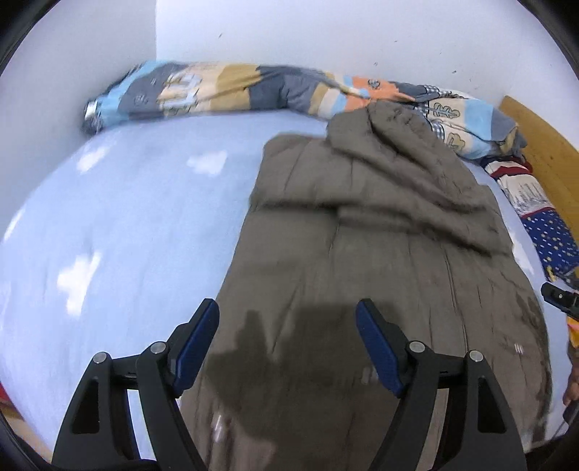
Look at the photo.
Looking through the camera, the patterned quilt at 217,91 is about 19.4 inches away.
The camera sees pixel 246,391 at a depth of 5.4 inches.
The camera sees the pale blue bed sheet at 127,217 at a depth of 10.6 inches.
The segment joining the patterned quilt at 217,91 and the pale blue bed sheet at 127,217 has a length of 17.6 inches.
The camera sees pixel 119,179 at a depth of 12.9 inches.
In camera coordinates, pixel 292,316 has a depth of 7.1 inches.
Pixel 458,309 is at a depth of 7.7 inches.
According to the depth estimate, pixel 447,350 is 6.4 inches from the camera.
